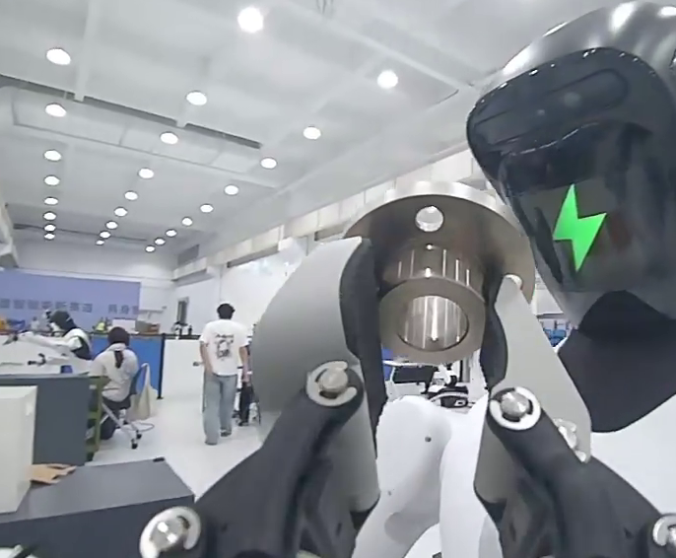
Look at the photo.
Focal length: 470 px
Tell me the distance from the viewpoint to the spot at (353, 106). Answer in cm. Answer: The camera is 601.9 cm from the spot at (353, 106).
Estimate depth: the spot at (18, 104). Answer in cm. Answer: I'd say 662.4 cm.
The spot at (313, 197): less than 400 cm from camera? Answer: Nope.
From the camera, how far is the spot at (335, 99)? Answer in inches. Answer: I'd say 232.1 in.
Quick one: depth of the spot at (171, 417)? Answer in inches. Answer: It's 219.2 in away.
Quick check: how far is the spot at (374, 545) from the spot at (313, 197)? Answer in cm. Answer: ~755.2 cm
